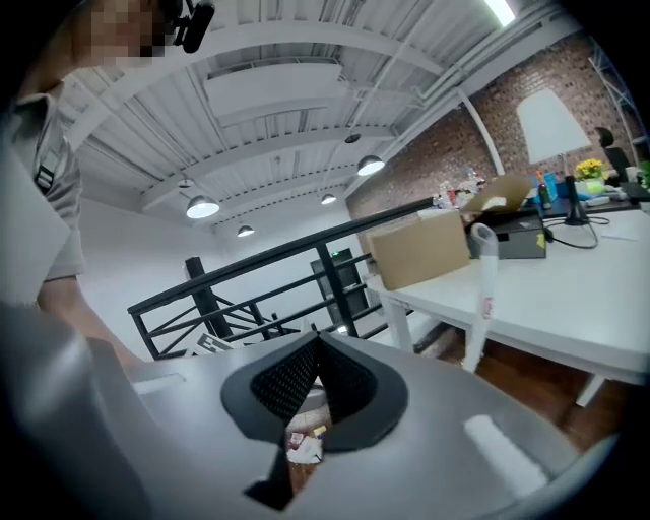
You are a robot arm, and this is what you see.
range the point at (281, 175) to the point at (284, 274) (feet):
11.8
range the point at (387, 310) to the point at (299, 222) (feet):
19.7
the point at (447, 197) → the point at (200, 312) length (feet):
8.5
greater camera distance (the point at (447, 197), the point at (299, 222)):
point at (299, 222)
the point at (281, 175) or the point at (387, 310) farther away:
point at (281, 175)
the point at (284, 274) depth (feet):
19.3
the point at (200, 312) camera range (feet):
4.8
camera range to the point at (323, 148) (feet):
10.7
